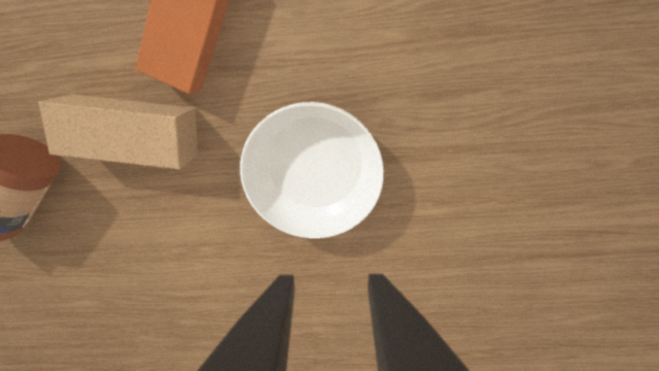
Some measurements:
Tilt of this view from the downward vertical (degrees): 23°
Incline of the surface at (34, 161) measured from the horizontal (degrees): 90°
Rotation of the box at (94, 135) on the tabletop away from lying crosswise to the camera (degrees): 6°
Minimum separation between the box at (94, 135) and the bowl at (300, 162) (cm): 4.8 cm
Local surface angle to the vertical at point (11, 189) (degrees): 55°
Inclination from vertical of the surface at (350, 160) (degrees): 90°
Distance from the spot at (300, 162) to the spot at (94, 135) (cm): 16.4 cm
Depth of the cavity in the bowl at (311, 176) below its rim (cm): 2.8 cm
